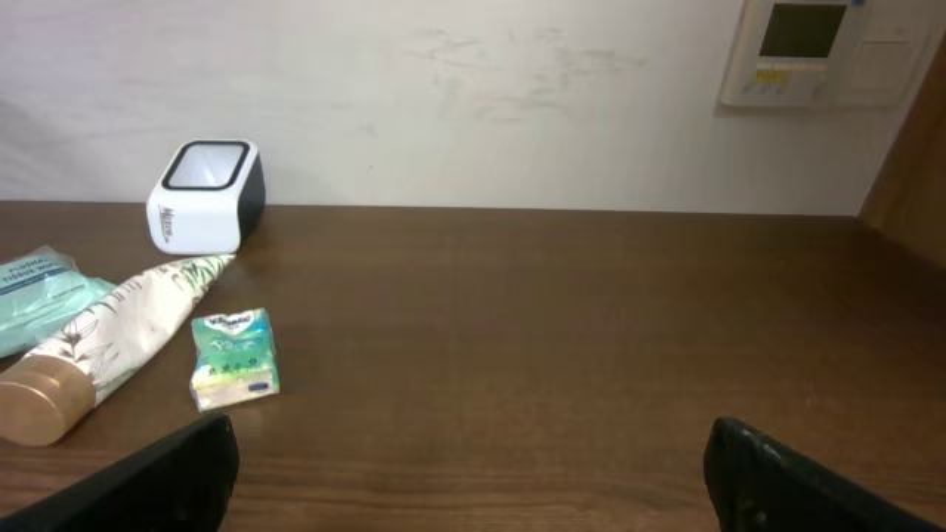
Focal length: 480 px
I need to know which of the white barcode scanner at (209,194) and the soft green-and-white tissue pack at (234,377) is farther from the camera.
white barcode scanner

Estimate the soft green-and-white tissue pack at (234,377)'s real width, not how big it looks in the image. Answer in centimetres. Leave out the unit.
5.1

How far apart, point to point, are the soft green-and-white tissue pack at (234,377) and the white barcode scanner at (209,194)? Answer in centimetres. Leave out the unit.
24.3

